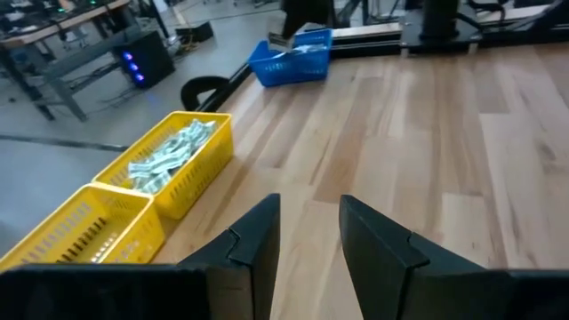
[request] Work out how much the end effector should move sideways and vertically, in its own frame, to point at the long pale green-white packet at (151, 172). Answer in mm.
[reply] left by 168, down by 70
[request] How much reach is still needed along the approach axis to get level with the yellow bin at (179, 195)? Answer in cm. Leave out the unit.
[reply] 19.2
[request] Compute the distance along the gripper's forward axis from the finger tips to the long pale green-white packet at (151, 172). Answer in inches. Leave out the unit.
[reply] 8.4
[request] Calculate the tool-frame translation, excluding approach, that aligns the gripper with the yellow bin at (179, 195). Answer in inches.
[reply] left by 5.1, down by 3.5
